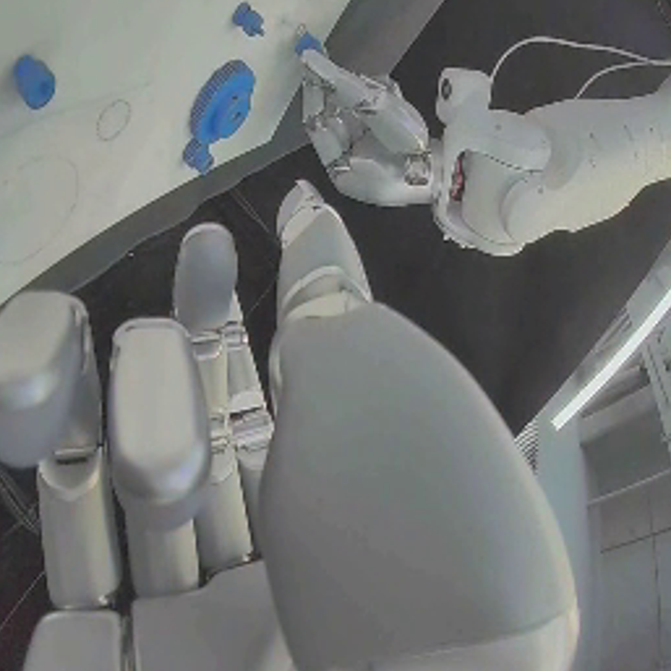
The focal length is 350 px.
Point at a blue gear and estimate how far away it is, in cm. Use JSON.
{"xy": [223, 100], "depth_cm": 23.0}
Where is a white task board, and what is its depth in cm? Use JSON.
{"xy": [118, 1], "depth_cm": 10.6}
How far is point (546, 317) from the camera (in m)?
1.065
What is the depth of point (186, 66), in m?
0.189
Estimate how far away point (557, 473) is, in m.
1.877
